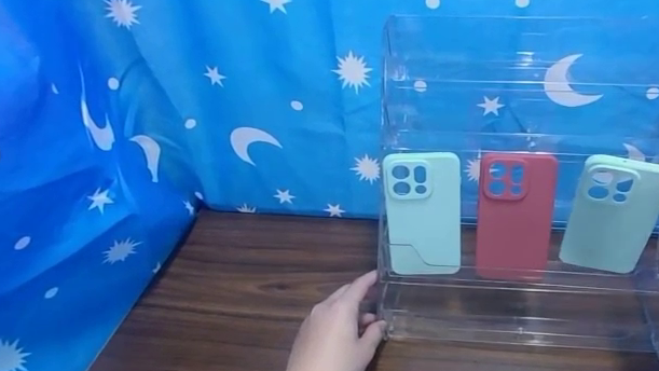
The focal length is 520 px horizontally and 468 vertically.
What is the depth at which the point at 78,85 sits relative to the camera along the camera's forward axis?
562 mm

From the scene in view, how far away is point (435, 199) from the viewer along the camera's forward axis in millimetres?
513

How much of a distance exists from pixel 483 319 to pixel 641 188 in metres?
0.27

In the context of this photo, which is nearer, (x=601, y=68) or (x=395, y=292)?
(x=601, y=68)

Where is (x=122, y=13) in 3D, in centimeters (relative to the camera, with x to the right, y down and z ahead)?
(-21.7, -20.5, 61.2)

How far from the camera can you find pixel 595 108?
1.779 ft

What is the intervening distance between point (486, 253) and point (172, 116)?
1.468 ft

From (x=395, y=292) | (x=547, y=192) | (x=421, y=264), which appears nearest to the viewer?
(x=547, y=192)

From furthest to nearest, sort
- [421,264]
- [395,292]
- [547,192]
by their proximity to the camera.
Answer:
1. [395,292]
2. [421,264]
3. [547,192]

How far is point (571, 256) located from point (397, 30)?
31.9cm

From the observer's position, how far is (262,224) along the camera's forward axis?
2.689 feet

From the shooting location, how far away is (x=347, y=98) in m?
0.62

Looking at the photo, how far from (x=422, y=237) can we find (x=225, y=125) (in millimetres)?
319

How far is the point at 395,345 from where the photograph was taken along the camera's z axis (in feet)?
1.90

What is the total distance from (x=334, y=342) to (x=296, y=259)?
0.26m

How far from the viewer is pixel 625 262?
0.47 m

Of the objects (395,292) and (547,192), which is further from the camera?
(395,292)

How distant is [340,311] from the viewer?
499mm

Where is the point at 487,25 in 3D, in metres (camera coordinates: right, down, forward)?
(0.160, -0.183, 0.512)

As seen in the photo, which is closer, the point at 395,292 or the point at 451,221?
the point at 451,221

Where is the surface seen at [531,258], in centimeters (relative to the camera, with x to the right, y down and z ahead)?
(21.0, 8.6, 51.3)

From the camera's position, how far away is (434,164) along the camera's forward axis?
1.637ft

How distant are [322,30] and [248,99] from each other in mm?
150
